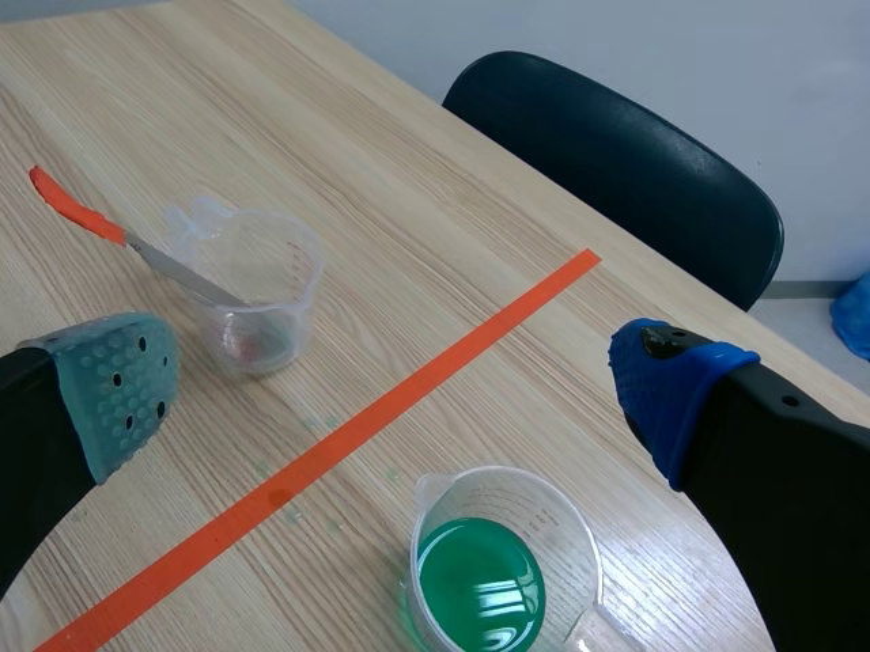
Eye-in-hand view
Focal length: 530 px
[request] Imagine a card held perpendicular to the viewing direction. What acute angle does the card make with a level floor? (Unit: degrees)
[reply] 40
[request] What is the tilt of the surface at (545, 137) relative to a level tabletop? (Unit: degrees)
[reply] 57
